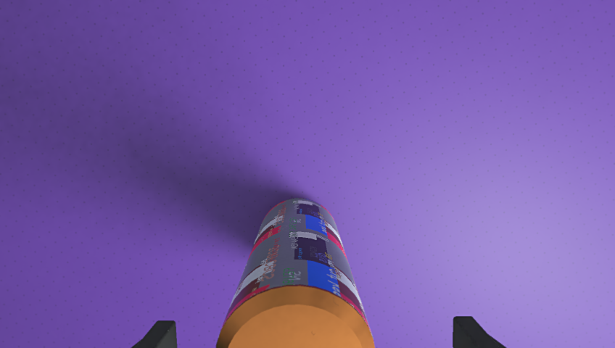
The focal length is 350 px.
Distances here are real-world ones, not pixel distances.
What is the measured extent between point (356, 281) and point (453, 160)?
10.8 cm

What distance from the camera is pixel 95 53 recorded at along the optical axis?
222 mm

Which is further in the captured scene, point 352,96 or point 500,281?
point 500,281

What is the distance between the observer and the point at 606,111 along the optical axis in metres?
0.233

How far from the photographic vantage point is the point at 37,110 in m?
0.227

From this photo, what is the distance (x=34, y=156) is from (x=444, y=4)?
0.286m

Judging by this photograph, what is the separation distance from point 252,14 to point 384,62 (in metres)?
0.090

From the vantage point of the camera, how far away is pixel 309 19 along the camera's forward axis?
0.221 meters

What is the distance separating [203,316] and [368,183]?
0.499 ft

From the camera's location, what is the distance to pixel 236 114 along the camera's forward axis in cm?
22.9

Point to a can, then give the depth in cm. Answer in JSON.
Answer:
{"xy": [296, 286], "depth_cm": 11.0}

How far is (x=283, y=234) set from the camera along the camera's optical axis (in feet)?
0.530

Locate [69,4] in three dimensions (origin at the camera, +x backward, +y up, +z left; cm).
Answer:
(-21.7, 10.6, 14.9)

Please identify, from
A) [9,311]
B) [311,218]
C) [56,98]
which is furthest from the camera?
[9,311]

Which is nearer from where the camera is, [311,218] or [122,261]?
[311,218]

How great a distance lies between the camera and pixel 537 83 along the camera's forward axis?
0.229m

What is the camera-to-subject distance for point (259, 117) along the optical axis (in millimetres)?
230

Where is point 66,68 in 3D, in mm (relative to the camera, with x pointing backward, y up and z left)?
(-223, 68, 155)
